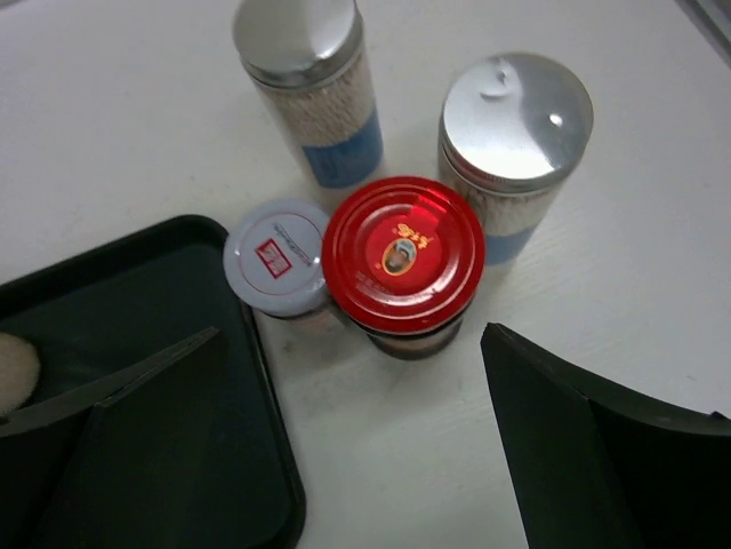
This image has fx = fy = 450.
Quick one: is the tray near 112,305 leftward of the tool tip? Yes
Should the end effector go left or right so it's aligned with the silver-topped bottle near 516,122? Right
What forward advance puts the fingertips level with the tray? 120 millimeters
